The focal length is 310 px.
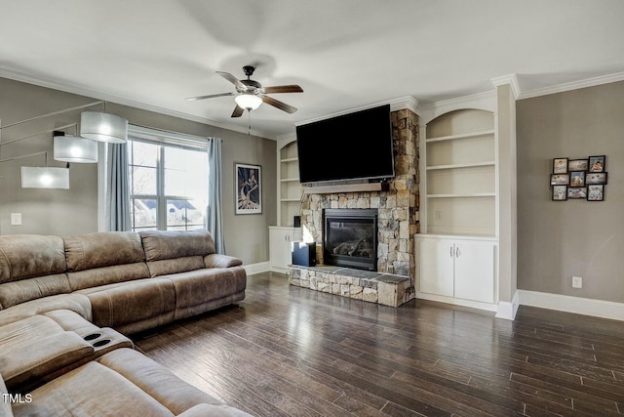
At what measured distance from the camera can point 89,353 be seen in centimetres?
169

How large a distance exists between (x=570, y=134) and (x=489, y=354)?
2.90 m

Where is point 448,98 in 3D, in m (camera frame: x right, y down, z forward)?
(1.87, -1.52, 4.22)

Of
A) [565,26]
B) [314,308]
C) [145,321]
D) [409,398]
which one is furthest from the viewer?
[314,308]

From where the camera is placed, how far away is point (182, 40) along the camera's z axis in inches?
107

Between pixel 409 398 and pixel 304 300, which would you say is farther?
pixel 304 300

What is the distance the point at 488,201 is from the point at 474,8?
9.05ft

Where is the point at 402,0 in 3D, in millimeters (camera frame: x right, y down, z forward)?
(644, -1483, 2189)

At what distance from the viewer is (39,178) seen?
3088 millimetres

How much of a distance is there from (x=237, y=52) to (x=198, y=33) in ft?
1.33

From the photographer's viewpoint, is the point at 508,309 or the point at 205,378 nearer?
the point at 205,378

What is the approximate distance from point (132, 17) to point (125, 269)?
262 centimetres

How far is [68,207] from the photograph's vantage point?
148 inches

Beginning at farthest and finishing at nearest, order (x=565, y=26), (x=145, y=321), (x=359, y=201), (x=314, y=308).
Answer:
(x=359, y=201) > (x=314, y=308) > (x=145, y=321) > (x=565, y=26)

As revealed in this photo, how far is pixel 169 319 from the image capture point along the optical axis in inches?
133

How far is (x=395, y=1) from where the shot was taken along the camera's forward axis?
2.20 metres

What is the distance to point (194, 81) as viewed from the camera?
362 cm

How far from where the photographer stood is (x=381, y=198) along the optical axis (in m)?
4.61

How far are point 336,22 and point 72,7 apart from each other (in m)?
1.97

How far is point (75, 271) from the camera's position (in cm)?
326

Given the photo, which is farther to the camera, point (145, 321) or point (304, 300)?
point (304, 300)

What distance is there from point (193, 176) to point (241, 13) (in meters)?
3.30

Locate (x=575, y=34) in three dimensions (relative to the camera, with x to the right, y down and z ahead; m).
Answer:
(2.25, -1.48, 2.62)
